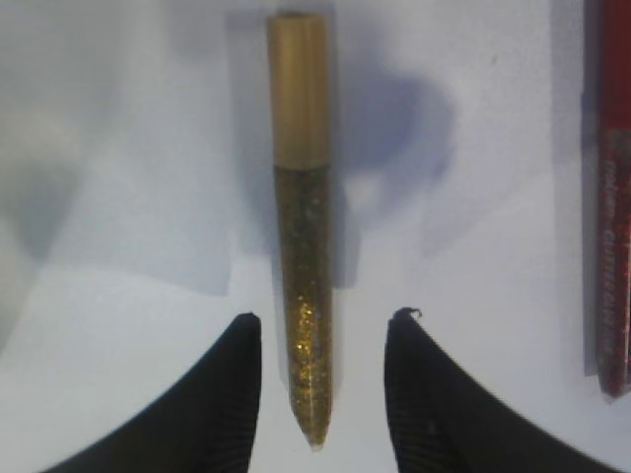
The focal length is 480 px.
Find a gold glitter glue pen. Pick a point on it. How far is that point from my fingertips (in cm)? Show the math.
Where the fingertips would meet: at (325, 348), depth ~ 12.0 cm
Gold glitter glue pen: at (297, 34), depth ~ 10.3 cm
Forward = object depth - fingertip depth = 10.3 - 12.0 = -1.7 cm
Right of the fingertips ~ -0.6 cm
Down from the fingertips ~ -7.1 cm
Straight-line distance = sqrt(forward**2 + right**2 + down**2) = sqrt((-1.7)**2 + (-0.6)**2 + (-7.1)**2) = 7.3 cm
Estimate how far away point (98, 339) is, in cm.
14.9
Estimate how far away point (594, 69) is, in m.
0.118
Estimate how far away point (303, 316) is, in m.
0.132
